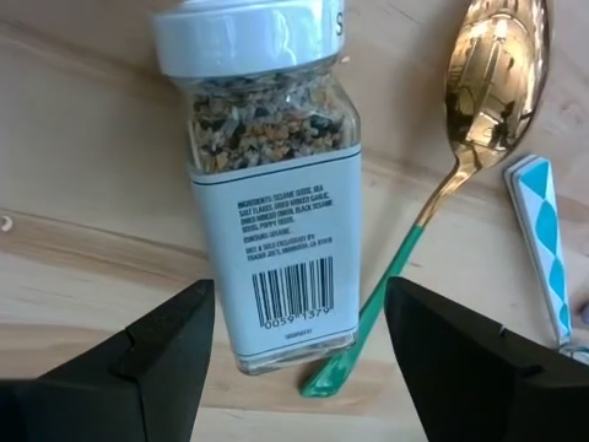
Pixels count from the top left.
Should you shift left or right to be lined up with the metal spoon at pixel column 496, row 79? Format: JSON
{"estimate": "right"}

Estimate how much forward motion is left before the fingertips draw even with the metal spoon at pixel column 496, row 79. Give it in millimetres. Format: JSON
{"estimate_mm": 39}

